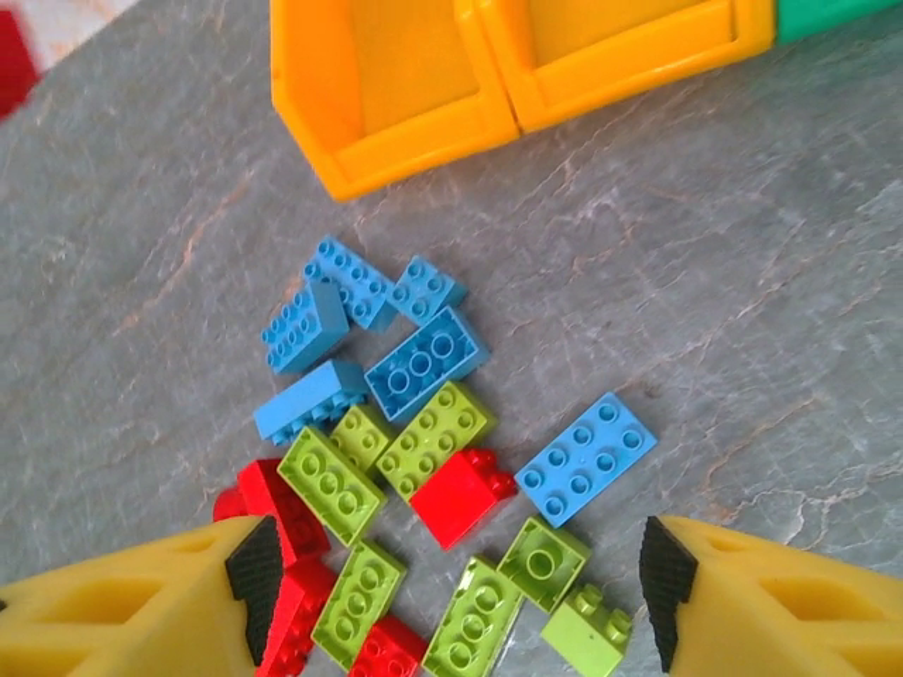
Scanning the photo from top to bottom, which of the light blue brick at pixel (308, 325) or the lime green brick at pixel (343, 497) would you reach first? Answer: The light blue brick
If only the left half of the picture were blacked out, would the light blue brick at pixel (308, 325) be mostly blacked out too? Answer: Yes
